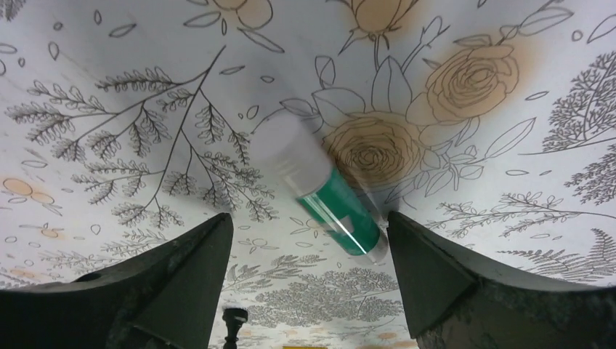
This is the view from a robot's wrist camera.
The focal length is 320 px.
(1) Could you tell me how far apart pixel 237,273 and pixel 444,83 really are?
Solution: approx 16.7 centimetres
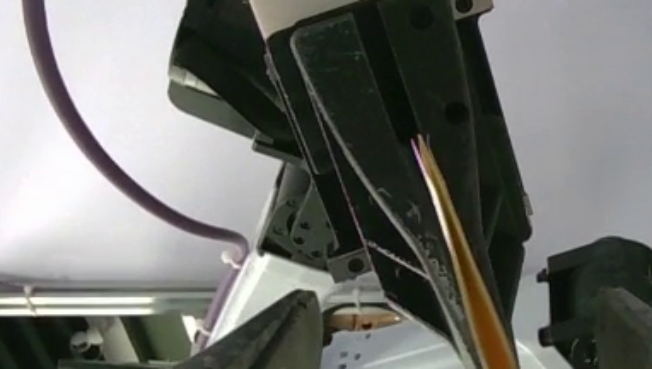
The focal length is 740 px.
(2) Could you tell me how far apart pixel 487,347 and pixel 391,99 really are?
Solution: approx 8.9 centimetres
